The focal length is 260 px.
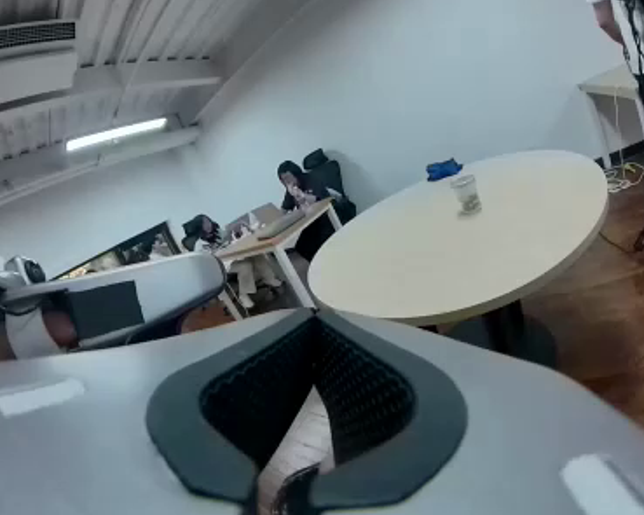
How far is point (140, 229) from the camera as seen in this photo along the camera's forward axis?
3294 mm

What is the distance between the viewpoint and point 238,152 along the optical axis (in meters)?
3.070

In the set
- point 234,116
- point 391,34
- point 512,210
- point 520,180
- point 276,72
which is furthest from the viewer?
point 234,116

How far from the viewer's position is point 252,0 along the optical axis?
1.660 meters

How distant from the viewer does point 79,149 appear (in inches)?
87.17

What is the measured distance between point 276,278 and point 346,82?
78.72 inches

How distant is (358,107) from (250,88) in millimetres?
1333

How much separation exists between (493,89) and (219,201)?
369.6cm

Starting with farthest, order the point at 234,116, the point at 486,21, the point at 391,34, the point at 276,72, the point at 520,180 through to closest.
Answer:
the point at 234,116 → the point at 276,72 → the point at 391,34 → the point at 486,21 → the point at 520,180

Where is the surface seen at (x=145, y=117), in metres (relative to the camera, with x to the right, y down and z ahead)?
(-2.445, -1.767, 2.835)

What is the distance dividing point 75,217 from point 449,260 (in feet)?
13.248

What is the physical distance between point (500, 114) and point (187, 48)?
3.013 m

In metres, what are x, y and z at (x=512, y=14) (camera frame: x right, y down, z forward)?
(1.377, -1.585, 1.079)

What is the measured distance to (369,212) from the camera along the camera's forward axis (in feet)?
3.777

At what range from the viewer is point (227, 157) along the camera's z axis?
3.210 m

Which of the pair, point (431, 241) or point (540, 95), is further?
point (540, 95)

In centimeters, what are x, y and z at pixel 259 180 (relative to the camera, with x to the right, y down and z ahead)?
(-79.2, -93.6, 312.9)

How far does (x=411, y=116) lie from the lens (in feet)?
6.224

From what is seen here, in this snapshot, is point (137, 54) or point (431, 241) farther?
point (137, 54)

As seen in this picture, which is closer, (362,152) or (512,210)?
(512,210)

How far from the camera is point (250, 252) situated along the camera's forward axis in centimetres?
171.1

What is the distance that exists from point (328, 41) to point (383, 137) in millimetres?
1013

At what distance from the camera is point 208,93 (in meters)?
2.698
